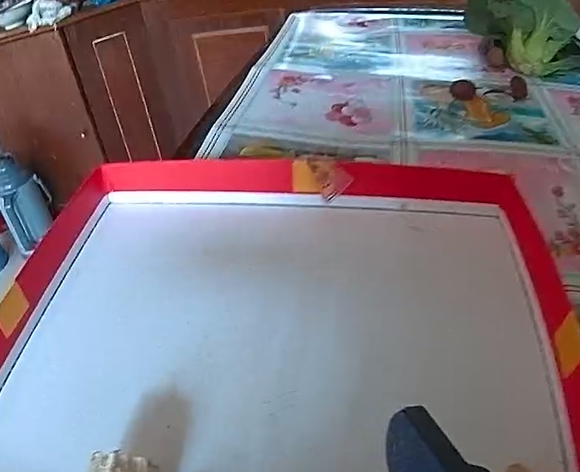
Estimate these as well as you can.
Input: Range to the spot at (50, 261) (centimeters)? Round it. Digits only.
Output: 25
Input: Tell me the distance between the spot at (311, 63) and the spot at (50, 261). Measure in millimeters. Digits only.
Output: 372
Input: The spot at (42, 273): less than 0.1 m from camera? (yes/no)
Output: no
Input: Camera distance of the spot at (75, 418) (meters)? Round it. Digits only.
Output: 0.19
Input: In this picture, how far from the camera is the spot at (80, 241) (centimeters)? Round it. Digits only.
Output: 28
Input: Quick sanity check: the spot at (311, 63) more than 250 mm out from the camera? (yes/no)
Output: yes
